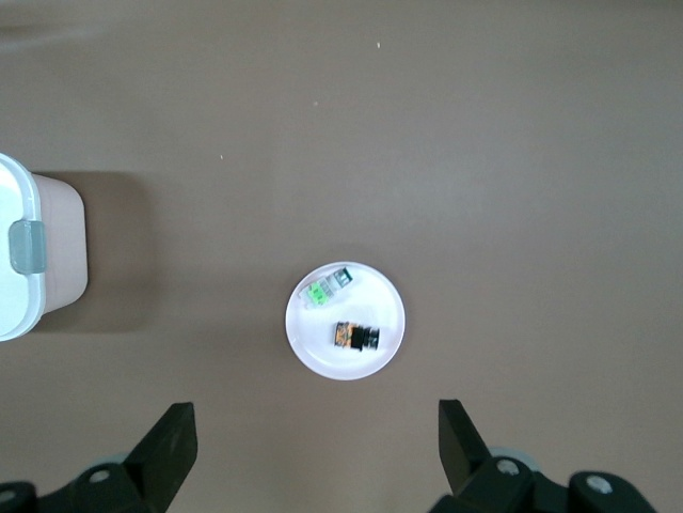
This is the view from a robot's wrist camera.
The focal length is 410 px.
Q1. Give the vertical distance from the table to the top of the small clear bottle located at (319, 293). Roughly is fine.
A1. Its top is 3 centimetres up.

